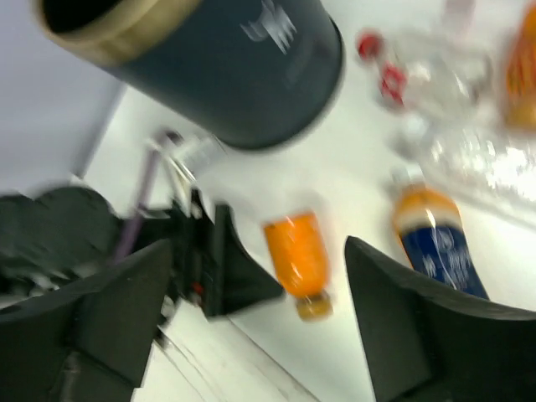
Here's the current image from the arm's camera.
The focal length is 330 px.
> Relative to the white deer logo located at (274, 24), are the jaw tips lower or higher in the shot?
lower
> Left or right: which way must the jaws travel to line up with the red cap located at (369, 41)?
right
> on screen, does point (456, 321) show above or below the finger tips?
below
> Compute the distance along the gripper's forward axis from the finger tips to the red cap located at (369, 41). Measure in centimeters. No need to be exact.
33 centimeters
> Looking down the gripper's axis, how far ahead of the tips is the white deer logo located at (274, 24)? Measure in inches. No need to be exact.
9 inches
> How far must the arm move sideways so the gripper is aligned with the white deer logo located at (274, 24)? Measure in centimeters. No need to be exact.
right: 1 centimeter
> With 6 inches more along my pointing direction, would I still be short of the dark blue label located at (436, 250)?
nope
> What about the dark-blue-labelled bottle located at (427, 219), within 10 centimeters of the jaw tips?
nope
